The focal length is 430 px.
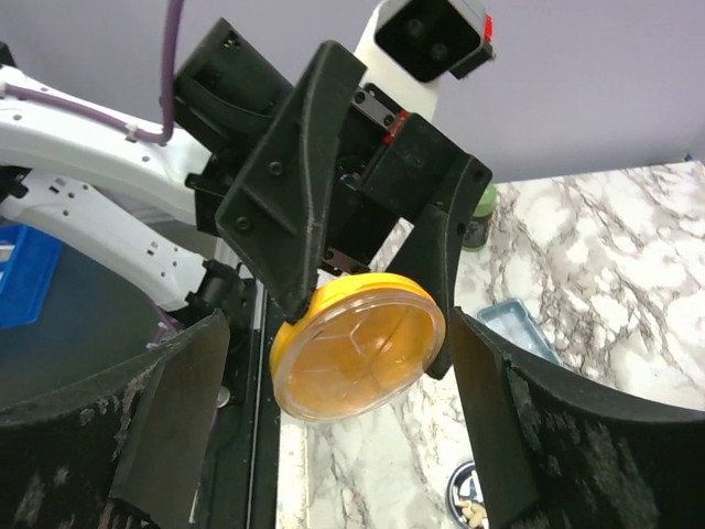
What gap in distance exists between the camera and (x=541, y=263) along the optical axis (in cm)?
64.5

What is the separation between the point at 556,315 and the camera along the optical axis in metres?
0.593

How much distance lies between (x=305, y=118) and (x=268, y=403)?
1.536 feet

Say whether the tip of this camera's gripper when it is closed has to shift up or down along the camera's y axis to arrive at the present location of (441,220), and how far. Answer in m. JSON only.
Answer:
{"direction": "up", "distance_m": 0.044}

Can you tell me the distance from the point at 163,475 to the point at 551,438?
83 mm

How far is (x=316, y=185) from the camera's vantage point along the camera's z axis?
0.175m

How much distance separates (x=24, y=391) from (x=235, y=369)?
12.39 inches

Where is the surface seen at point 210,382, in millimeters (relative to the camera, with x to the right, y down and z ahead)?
(-43, 35, 130)

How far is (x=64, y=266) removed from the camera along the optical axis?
0.751 m

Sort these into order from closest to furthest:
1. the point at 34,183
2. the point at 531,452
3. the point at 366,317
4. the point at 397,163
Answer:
the point at 531,452 < the point at 366,317 < the point at 397,163 < the point at 34,183

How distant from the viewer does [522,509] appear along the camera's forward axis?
85mm

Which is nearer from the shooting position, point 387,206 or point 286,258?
point 286,258

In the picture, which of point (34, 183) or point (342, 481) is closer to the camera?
point (34, 183)

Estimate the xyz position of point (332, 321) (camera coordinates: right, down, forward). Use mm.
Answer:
(-8, 20, 158)

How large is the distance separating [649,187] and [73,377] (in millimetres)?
945

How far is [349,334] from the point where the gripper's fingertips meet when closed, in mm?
23

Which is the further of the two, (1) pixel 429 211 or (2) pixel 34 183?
(2) pixel 34 183

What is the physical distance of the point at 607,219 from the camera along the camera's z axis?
0.678 meters

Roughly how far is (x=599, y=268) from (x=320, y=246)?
0.594 m

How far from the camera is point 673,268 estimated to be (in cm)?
61.5

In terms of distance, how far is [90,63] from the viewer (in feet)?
1.906

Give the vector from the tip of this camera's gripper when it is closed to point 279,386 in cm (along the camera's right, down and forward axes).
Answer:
(-2.3, 2.6, 1.7)

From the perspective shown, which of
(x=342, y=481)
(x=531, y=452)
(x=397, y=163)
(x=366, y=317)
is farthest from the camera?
(x=342, y=481)

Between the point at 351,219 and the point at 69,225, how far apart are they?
0.305 metres

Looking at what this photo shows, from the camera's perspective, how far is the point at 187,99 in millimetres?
237

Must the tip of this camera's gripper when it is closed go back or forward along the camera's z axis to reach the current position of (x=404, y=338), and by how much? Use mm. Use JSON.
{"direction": "forward", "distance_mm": 31}

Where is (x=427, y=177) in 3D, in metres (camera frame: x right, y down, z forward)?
(0.041, -0.050, 0.242)
